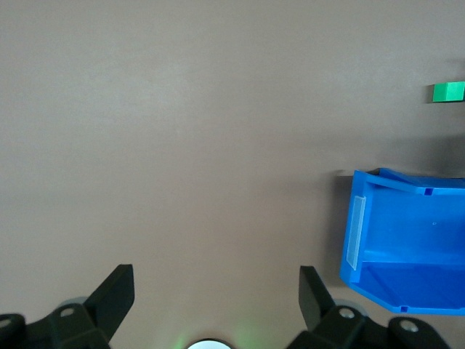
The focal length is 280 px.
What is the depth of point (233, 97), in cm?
56.6
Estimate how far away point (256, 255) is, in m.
0.641
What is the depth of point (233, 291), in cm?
66.3
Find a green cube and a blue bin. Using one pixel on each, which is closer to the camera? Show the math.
Green cube: pixel (447, 91), depth ≈ 52.1 cm
Blue bin: pixel (404, 252), depth ≈ 63.1 cm
Depths: 52.1 < 63.1
Closer: green cube
